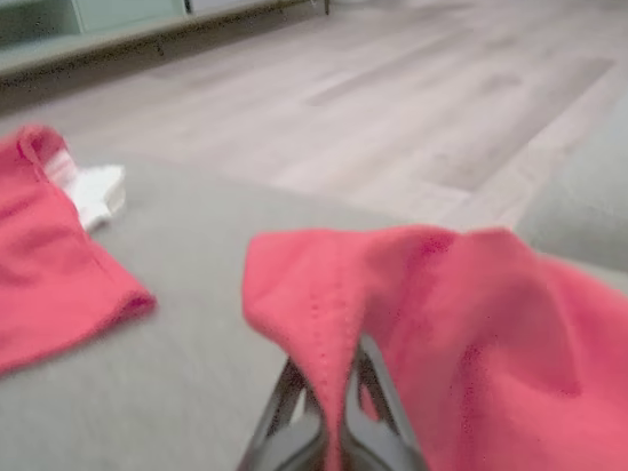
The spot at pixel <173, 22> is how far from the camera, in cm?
225 cm

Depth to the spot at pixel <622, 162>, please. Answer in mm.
489 mm

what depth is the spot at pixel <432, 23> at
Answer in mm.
2703 mm

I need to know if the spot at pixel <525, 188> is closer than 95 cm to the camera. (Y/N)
N

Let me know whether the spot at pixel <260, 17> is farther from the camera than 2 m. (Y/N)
Y

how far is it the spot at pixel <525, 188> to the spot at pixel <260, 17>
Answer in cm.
220 cm

